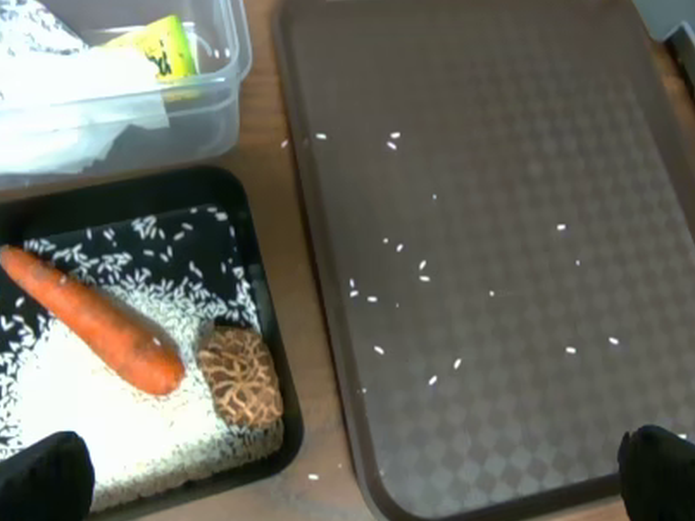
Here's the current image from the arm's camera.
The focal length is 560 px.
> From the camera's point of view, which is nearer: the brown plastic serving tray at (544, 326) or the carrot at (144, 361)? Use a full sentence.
Between the brown plastic serving tray at (544, 326) and the carrot at (144, 361), the one closer to the camera is the carrot.
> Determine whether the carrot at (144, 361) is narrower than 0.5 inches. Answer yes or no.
no
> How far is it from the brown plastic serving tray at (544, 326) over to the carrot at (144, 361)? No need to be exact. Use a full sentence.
The brown plastic serving tray at (544, 326) and the carrot at (144, 361) sit about 25 centimetres from each other.
